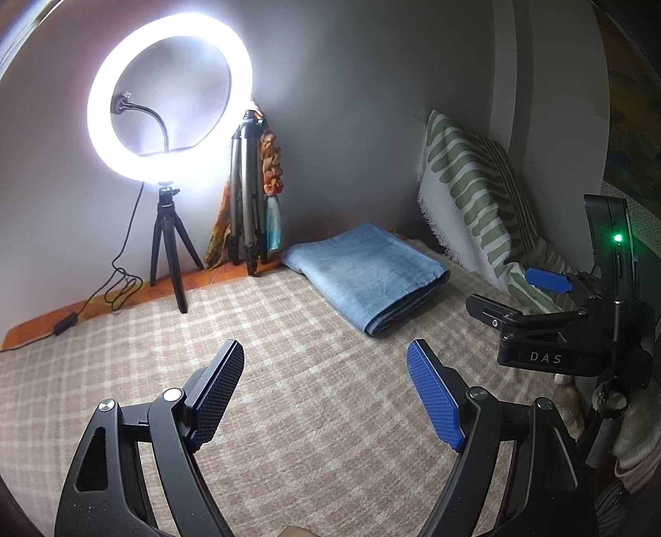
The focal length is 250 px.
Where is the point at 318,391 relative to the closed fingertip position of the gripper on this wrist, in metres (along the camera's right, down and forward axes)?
(-0.008, 0.101, 0.140)

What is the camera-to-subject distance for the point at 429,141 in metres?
0.623

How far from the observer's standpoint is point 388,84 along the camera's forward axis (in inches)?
19.09

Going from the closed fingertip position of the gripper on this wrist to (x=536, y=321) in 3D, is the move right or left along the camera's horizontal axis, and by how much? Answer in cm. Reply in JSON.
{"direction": "right", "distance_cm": 13.8}

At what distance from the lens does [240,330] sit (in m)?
0.341

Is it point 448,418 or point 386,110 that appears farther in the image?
point 386,110

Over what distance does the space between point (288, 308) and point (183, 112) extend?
13.91 inches

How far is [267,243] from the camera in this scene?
489 mm

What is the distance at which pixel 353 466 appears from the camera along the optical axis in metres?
0.192

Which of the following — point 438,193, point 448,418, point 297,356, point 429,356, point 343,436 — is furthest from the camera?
point 438,193

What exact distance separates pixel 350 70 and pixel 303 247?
1.325 feet

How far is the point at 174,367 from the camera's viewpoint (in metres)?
0.266

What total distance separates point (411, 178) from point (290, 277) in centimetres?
48.3

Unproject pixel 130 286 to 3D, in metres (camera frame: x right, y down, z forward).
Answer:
(-0.369, 0.027, 0.379)

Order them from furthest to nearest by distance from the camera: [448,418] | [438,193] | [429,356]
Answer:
[438,193]
[429,356]
[448,418]

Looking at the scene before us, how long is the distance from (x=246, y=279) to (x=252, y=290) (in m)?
0.035

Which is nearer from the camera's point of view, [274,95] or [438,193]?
[274,95]

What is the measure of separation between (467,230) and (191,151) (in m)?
0.659

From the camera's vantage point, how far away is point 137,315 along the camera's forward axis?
330 millimetres

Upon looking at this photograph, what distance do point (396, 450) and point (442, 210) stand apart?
0.608 metres

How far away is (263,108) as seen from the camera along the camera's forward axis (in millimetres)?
380

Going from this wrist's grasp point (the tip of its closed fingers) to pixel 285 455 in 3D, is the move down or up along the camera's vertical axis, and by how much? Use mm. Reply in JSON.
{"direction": "down", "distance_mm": 140}

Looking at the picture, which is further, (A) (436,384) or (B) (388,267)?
(B) (388,267)

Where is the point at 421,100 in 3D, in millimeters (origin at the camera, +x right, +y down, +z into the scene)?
(269, -484, 562)

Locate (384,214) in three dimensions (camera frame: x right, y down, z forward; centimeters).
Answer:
(16.7, -16.5, 70.0)

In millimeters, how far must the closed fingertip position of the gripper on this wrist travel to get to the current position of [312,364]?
192

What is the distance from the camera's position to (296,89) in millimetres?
390
